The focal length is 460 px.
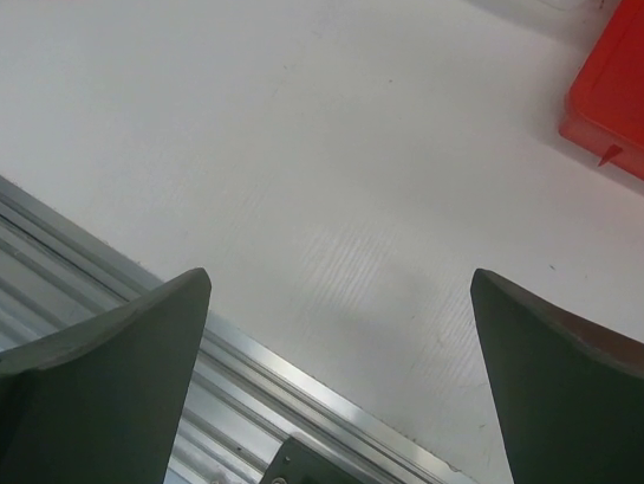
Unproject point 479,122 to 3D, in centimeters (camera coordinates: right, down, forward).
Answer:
(13.9, -10.5, 39.9)

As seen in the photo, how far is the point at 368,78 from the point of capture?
0.417 meters

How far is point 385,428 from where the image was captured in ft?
1.241

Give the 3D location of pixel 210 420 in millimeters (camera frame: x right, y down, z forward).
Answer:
(-94, 152, 397)

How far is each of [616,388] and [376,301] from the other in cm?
32.2

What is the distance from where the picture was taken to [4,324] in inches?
17.10

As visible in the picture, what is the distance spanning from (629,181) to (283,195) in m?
0.297

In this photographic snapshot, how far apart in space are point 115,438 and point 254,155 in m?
0.350

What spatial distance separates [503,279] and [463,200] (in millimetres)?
274

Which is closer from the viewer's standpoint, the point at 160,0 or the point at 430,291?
the point at 430,291

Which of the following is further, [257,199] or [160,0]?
[160,0]

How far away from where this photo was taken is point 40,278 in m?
0.435

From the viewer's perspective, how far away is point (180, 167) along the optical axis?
430mm

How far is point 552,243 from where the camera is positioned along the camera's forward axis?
0.378 metres

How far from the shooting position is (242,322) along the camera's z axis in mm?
405

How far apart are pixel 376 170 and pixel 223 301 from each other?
0.578 ft

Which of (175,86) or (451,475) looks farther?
(175,86)

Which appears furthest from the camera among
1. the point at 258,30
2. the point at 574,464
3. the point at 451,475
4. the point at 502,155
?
the point at 258,30

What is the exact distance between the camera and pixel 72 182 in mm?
444

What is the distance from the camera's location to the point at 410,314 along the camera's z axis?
38.7 cm

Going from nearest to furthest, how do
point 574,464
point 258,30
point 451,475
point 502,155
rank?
point 574,464 → point 451,475 → point 502,155 → point 258,30

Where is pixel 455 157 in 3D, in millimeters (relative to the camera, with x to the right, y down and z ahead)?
(117, -73, 397)

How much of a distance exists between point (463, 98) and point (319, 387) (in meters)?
0.281
